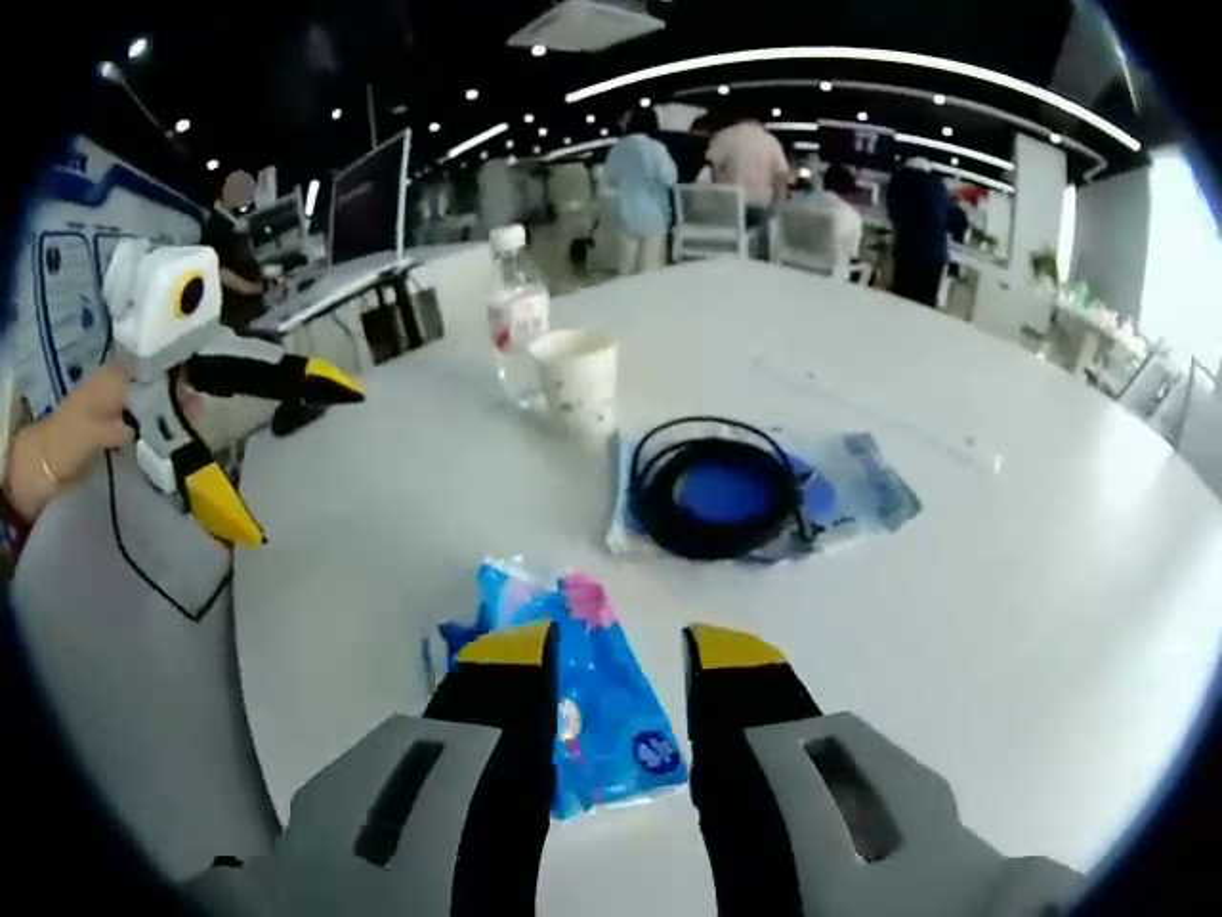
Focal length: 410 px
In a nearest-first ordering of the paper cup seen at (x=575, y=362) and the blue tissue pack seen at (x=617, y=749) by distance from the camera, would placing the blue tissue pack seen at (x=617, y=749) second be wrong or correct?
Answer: wrong
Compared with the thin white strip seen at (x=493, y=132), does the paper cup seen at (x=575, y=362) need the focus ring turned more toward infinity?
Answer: no
